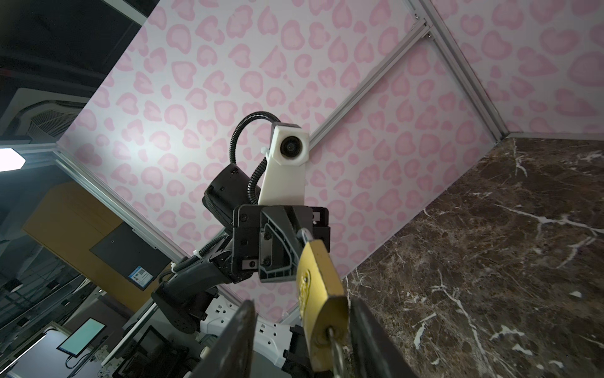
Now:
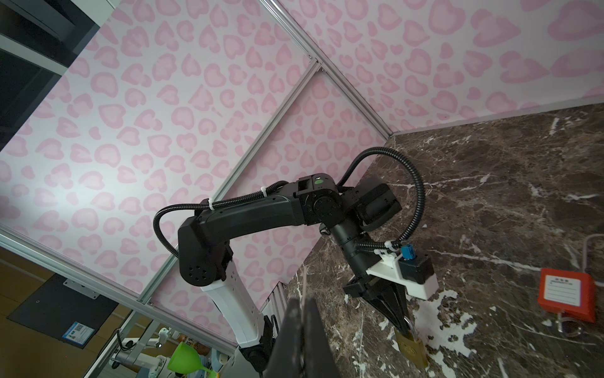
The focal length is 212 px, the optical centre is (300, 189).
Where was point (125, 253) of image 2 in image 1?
[183, 216]
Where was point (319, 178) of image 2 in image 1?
moved
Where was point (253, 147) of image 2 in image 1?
[322, 128]
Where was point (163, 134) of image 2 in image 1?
[230, 101]
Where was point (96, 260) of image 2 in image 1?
[158, 218]
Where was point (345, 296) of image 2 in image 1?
[416, 338]
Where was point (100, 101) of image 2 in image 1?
[173, 57]
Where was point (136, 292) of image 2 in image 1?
[189, 254]
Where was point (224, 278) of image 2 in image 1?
moved
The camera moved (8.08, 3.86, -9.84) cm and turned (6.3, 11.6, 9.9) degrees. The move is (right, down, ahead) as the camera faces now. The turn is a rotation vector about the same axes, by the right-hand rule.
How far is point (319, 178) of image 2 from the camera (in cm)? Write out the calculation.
In image 1: it moved, so can't triangulate
Depth by eye ≈ 36.8 cm
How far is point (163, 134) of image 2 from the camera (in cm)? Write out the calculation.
In image 1: (230, 101)
Lens distortion: small
Corrected for the turn = (230, 101) rotated by (-6.3, -11.6, -9.9) degrees = (169, 138)
Disparity in x = 169 − 163 = 6 px, too small to triangulate
Depth by eye ≈ 70.6 cm
